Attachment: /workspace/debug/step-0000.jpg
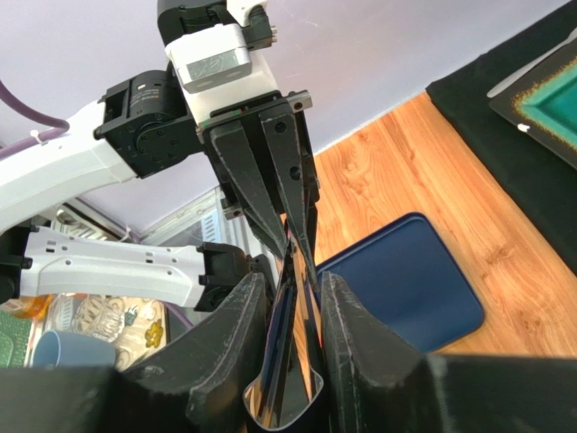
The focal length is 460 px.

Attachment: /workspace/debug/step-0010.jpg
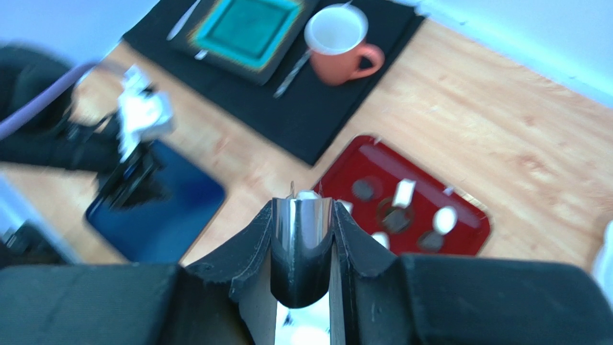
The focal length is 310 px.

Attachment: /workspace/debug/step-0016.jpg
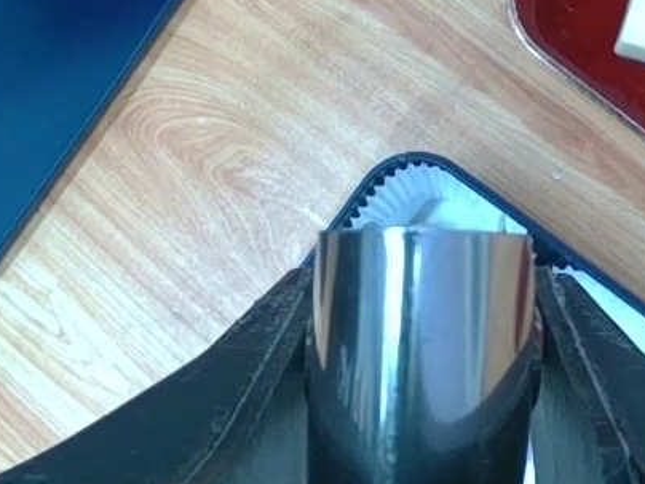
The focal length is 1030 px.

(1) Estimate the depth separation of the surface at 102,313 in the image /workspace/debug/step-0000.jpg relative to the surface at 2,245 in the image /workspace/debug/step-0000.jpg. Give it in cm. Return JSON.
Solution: {"result_cm": 37.5}
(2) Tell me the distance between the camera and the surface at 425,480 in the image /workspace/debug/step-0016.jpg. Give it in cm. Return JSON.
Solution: {"result_cm": 11.2}
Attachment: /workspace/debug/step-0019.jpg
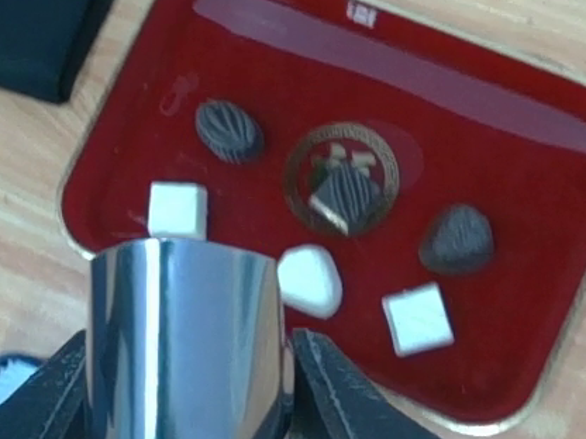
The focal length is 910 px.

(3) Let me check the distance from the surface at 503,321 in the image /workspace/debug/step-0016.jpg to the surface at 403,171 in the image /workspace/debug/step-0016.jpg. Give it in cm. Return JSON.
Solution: {"result_cm": 24.8}
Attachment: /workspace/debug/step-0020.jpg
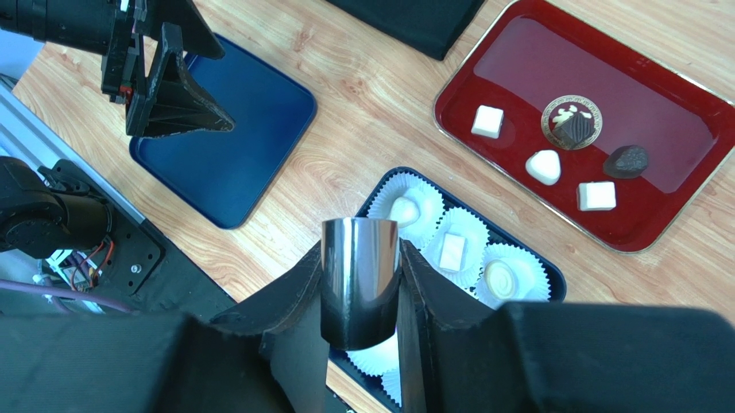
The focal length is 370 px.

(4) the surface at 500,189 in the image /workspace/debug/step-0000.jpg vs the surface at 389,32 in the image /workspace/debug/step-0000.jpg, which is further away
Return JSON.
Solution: {"result": "surface at 389,32 in the image /workspace/debug/step-0000.jpg"}
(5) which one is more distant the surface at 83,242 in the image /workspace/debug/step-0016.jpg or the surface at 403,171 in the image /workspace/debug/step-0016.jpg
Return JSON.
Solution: {"result": "surface at 83,242 in the image /workspace/debug/step-0016.jpg"}
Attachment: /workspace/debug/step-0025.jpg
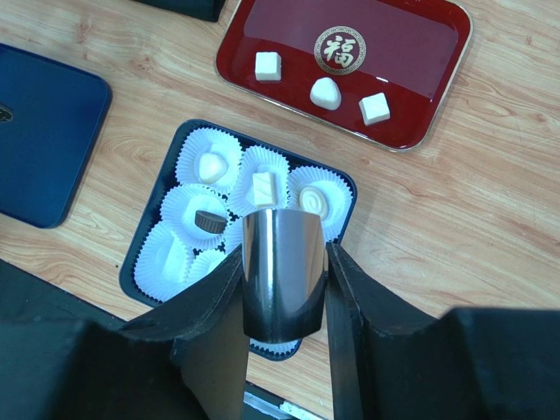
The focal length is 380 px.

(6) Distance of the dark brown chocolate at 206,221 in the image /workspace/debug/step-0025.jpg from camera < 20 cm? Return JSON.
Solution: {"result": false}
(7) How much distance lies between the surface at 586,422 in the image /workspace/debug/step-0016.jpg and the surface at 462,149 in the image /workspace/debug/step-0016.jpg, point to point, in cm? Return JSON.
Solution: {"result_cm": 30.6}
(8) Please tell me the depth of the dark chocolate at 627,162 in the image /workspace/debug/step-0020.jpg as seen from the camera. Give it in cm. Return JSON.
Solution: {"result_cm": 33.5}
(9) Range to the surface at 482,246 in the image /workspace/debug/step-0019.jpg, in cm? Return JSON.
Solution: {"result_cm": 41.9}
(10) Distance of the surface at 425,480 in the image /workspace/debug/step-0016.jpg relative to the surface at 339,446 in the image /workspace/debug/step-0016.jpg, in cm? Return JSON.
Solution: {"result_cm": 1.0}
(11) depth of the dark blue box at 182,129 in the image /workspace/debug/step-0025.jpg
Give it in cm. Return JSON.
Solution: {"result_cm": 36.7}
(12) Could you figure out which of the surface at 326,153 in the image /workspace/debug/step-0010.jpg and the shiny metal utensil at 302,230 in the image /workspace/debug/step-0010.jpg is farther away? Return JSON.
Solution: {"result": "surface at 326,153 in the image /workspace/debug/step-0010.jpg"}
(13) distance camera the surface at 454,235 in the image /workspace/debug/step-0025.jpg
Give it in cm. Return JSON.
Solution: {"result_cm": 37.8}
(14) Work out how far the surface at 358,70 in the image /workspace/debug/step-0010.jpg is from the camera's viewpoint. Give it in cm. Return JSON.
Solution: {"result_cm": 52.6}
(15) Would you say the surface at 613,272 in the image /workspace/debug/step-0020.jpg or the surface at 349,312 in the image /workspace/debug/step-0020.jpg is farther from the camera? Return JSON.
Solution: {"result": "surface at 613,272 in the image /workspace/debug/step-0020.jpg"}
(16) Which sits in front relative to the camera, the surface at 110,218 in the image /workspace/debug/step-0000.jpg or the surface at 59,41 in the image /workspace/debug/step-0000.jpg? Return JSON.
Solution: {"result": "surface at 59,41 in the image /workspace/debug/step-0000.jpg"}
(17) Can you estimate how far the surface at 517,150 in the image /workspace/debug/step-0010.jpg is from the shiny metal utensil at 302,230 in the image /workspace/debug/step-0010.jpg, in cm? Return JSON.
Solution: {"result_cm": 49.7}
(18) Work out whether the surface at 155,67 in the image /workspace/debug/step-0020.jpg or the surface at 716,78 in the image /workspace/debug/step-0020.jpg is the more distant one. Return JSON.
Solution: {"result": "surface at 716,78 in the image /workspace/debug/step-0020.jpg"}
